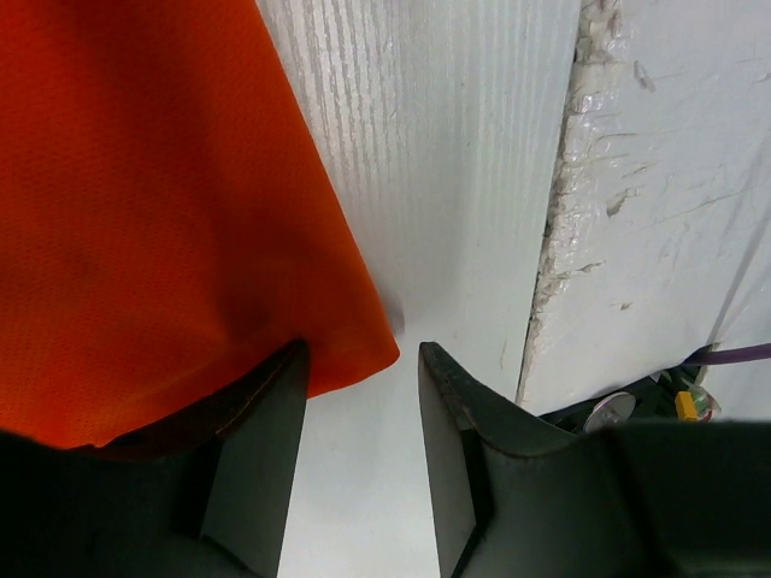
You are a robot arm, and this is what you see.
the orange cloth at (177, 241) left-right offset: left: 4.2 cm
